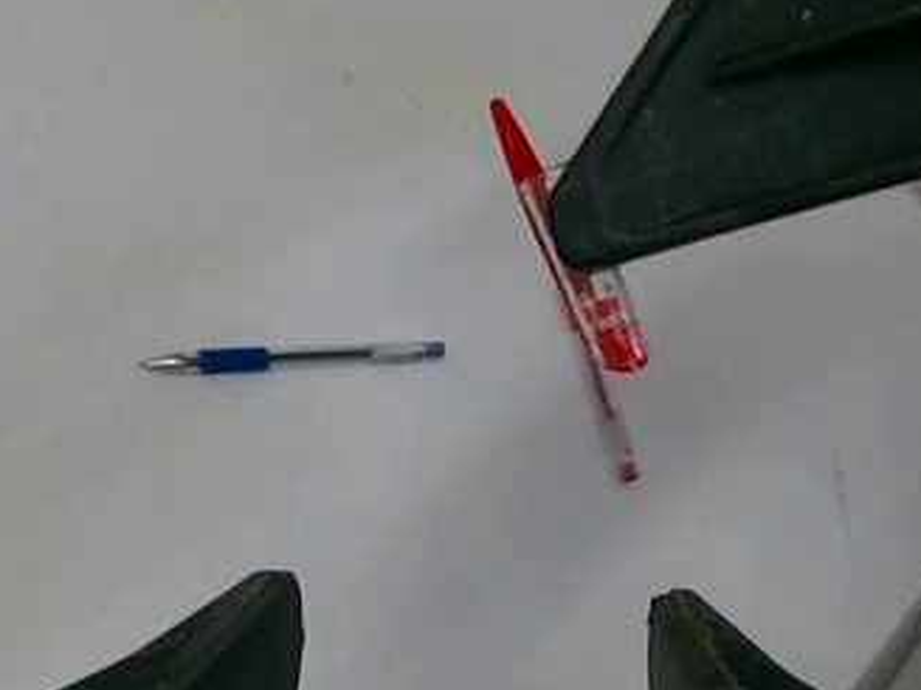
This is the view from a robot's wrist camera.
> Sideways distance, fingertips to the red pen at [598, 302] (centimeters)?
It's 2.0 cm to the right.
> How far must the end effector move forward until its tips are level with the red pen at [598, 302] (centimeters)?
6.2 cm in the pointing direction.
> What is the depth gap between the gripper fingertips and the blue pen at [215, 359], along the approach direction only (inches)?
About 10.0 in, forward only.
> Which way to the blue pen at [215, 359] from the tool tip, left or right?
Looks like left.
